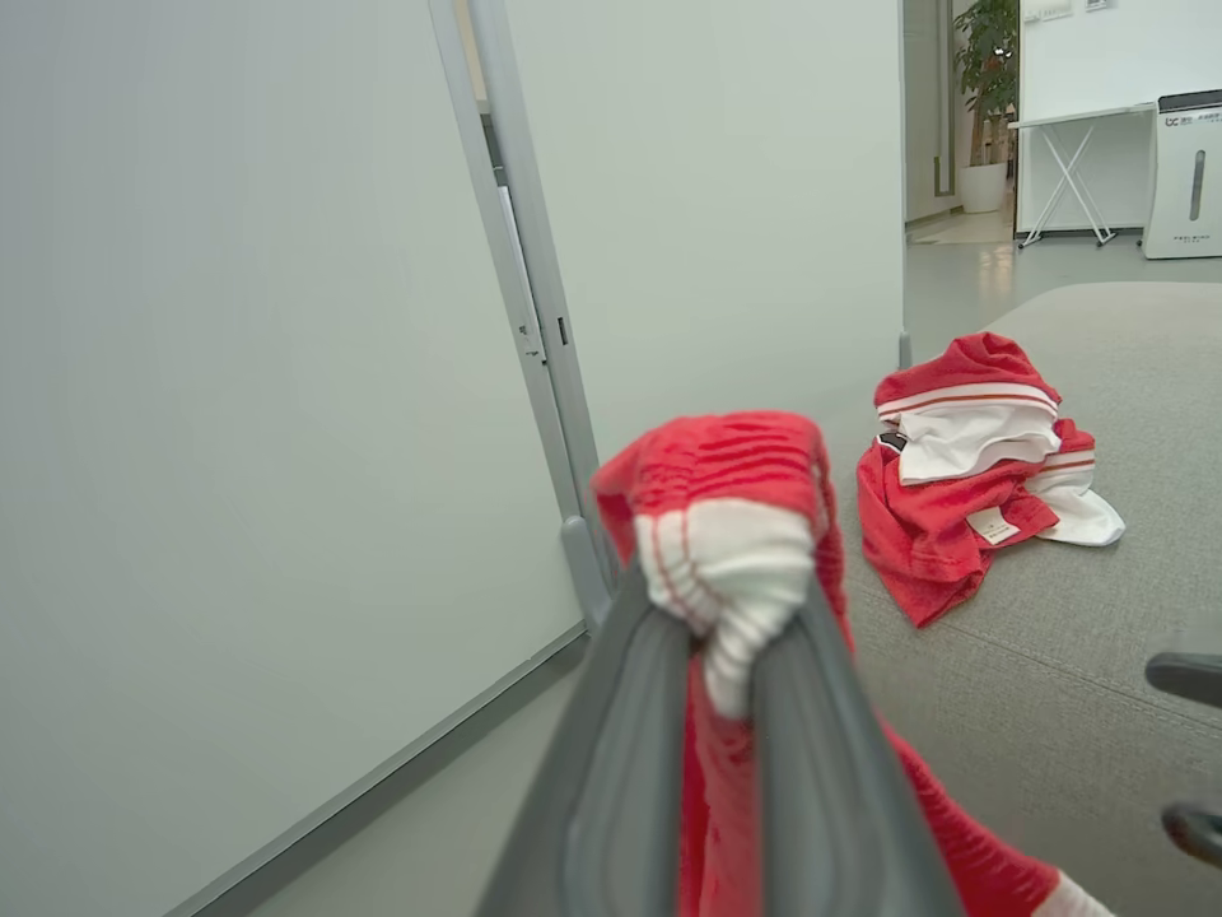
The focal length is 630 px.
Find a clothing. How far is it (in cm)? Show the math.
Pixel: (979, 466)
Edge pixels: (860, 517), (1073, 423)
Apparent size = √((1073 − 860)² + (517 − 423)²) = 233 px
Physical size ≈ 18.1 cm
Depth = focal length × physical size ÷ apparent size = 630 × 18.1 ÷ 233 = 48.9 cm
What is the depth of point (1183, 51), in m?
2.78
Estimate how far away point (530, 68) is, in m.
0.70
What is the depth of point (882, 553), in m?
0.46
